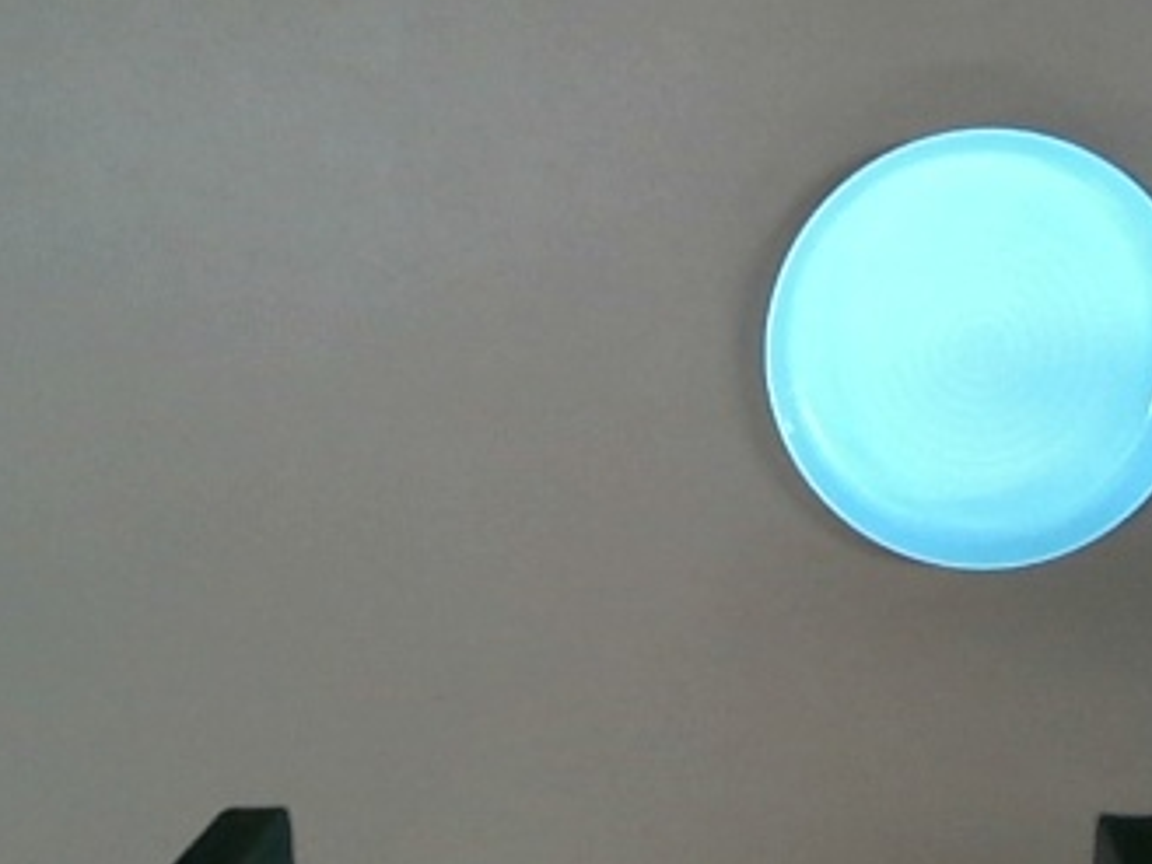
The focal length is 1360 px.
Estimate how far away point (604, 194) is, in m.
0.582
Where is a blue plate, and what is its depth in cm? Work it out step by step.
Location: (989, 327)
Endpoints: (987, 131), (987, 568)
Size in pixels = 568 - 131 = 437 px
Real size: about 18.6 cm
Depth = focal length * real size / size in pixels = 1360 * 18.6 / 437 = 57.9 cm
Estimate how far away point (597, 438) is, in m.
0.593
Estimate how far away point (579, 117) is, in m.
0.579
